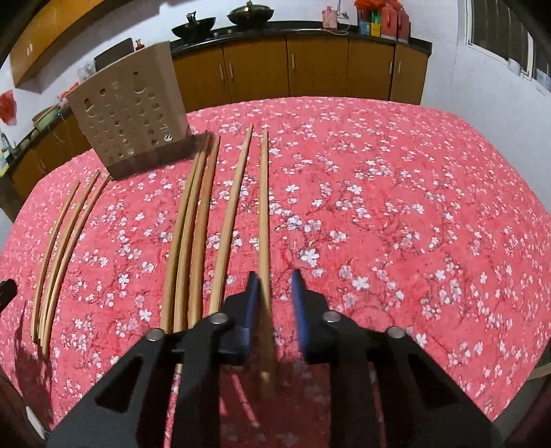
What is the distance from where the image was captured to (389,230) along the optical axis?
147 millimetres

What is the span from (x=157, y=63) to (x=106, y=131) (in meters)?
0.103

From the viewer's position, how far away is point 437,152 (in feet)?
0.722

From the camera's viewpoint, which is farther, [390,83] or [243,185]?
[390,83]

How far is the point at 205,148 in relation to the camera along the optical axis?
233mm

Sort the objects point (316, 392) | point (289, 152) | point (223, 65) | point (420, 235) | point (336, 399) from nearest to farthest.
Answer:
point (336, 399) → point (316, 392) → point (420, 235) → point (289, 152) → point (223, 65)

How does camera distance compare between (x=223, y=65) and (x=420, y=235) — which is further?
(x=223, y=65)

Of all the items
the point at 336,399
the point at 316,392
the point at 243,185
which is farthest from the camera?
the point at 243,185

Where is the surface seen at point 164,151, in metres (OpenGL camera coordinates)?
(-0.133, 0.087, -0.219)

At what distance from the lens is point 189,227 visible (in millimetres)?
157

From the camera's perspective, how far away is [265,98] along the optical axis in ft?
3.965

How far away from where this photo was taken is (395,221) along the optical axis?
0.152 meters

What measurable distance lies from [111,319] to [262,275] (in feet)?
0.410

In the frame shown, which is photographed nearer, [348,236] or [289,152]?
[348,236]

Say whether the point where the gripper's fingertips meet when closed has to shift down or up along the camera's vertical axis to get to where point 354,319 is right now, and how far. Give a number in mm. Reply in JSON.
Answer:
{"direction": "down", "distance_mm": 20}

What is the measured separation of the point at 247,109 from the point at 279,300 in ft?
0.982

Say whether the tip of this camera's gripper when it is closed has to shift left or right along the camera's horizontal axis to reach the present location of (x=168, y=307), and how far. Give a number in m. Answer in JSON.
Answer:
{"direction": "left", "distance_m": 0.071}

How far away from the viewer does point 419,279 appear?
4.69 inches

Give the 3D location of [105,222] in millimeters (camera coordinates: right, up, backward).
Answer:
(-182, 1, -175)

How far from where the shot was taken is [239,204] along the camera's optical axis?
0.175 meters

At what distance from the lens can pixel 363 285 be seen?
0.123 meters

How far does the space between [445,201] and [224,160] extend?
238mm

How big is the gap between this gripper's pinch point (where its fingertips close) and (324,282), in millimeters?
30

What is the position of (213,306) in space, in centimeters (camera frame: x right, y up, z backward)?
(-3.7, -5.0, -11.8)

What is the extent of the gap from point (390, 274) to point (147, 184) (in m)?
0.248

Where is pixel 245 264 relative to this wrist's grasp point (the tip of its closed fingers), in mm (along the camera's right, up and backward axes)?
(-21, 9, -11)

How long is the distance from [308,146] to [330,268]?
14.7 centimetres
